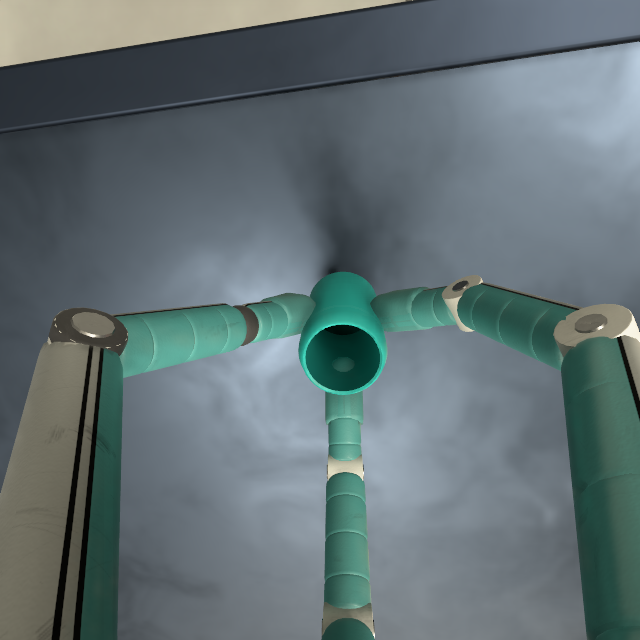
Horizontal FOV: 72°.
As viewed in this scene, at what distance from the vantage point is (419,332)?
22.3 cm

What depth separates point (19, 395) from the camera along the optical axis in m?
0.249

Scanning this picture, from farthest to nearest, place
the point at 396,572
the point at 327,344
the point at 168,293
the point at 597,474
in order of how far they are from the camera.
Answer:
the point at 396,572
the point at 168,293
the point at 327,344
the point at 597,474

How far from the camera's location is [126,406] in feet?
0.815

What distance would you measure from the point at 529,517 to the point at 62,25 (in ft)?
3.808

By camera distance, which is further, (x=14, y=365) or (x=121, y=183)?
(x=14, y=365)

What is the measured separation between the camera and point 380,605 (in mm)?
299

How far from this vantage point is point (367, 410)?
242 millimetres

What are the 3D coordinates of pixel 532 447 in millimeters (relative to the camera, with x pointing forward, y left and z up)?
(245, -119, -72)

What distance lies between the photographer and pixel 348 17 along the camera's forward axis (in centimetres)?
17.0

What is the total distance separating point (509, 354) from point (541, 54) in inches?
5.27

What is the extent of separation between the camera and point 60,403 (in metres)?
0.070

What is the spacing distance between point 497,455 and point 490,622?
141mm

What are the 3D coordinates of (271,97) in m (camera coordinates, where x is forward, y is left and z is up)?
(0.186, 0.021, 0.095)

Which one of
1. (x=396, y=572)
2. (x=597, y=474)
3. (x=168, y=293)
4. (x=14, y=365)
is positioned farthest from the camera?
(x=396, y=572)

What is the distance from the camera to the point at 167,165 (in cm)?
19.9

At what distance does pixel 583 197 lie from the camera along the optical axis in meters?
0.195

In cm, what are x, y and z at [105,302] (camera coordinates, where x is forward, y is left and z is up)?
(22.5, 11.1, 0.9)

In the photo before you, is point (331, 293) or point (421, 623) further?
point (421, 623)

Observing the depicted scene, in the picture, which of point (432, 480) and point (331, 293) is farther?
point (432, 480)

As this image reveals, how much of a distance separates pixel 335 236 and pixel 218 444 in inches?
5.49

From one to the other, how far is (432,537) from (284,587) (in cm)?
10.8

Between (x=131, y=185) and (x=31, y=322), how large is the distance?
96mm
